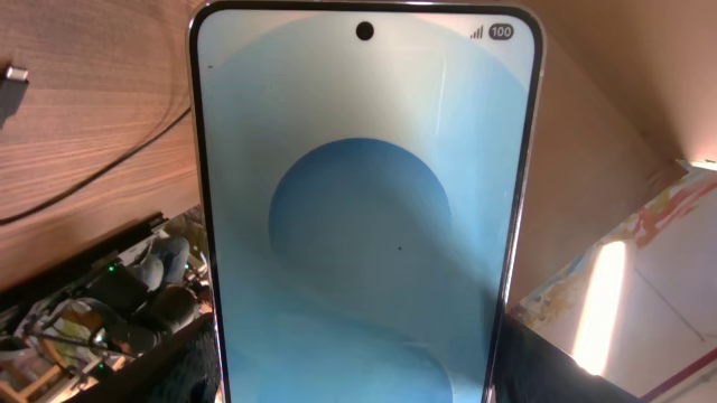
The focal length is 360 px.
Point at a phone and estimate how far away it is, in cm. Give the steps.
Position in the image: (364, 100)
Endpoints: (203, 202), (521, 202)
Size in pixels = 521 − 203 = 318 px
True size ≈ 6.8 cm
Distance from the camera = focal length × true size / size in pixels = 360 × 6.8 / 318 = 7.7 cm
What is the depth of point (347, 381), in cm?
9.0
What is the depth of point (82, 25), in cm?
19.9
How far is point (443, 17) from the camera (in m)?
0.067
